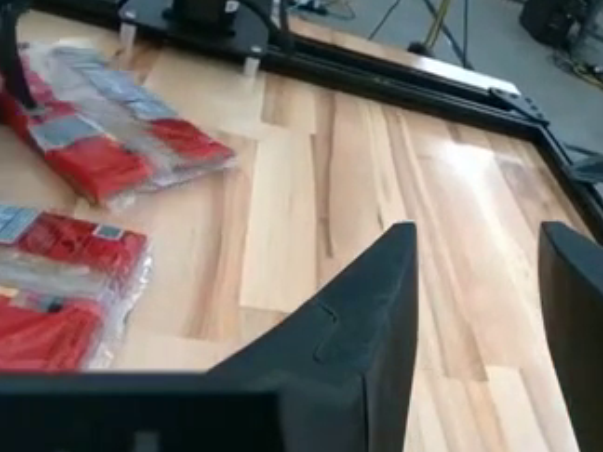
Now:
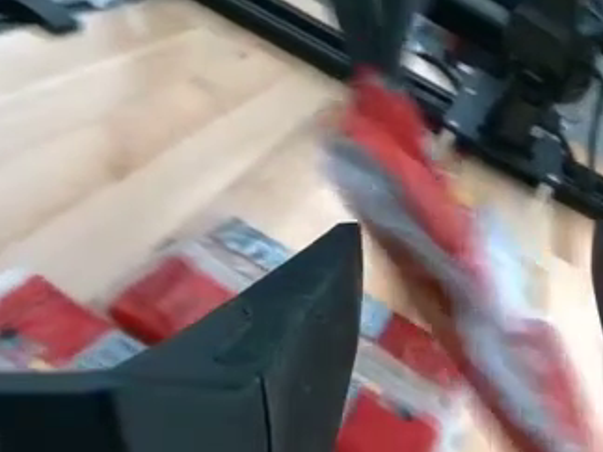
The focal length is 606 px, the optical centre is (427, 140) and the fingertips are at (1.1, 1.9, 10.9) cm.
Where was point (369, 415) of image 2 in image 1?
out of view
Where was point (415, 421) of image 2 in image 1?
[66, 310]
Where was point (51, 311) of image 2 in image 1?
out of view
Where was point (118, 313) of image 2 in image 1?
out of view
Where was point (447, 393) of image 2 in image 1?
[118, 276]
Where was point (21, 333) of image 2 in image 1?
out of view
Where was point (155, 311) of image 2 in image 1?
out of view
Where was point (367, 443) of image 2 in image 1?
out of view
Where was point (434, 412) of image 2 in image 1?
[95, 295]
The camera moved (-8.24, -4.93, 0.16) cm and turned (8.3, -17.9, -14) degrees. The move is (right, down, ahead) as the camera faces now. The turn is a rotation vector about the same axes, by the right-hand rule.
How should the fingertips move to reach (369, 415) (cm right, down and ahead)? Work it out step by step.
Match in image 1: out of view, so can't triangulate
Depth by eye ~ 27.2 cm
Right of the camera = (x - centre x) * depth / focal length = (369 - 427) * 27.2 / 606 = -2.6 cm
Down from the camera = (y - centre y) * depth / focal length = (415 - 140) * 27.2 / 606 = 12.3 cm
Offset = (right, down, depth) - fingertips = (-2.6, 12.3, 27.2) - (1.1, 1.9, 10.9) = (-3.7, 10.4, 16.3) cm
Between the fingers? no
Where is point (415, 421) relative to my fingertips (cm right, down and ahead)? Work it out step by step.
Match in image 1: (66, 310)
Lens distortion: small
Without the rotation = (66, 310) rotated by (-8.3, 17.9, 14) degrees = (242, 315)
Disparity in x = 242 - 415 = -173 px
Pixels from centre = 242 - 427 = -185 px
Depth = (focal length * move right - pixels from centre * move ahead) / disparity = (606 * (-8.24) - (-185) * 0.16) / (-173) = (-4993.44 - (-29.6)) / (-173) = -4963.84 / (-173) = 28.7 cm
Right of the camera = (x - centre x) * depth / focal length = (415 - 427) * 28.7 / 606 = -0.6 cm
Down from the camera = (y - centre y) * depth / focal length = (421 - 140) * 28.7 / 606 = 13.3 cm
Offset = (right, down, depth) - fingertips = (-0.6, 13.3, 28.7) - (1.1, 1.9, 10.9) = (-1.7, 11.4, 17.8) cm
Between the fingers? no
